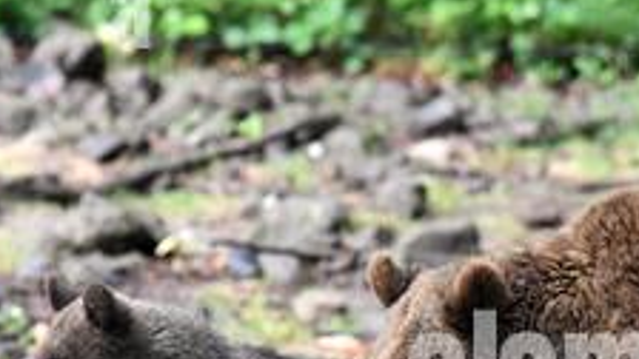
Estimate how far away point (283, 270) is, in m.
15.820
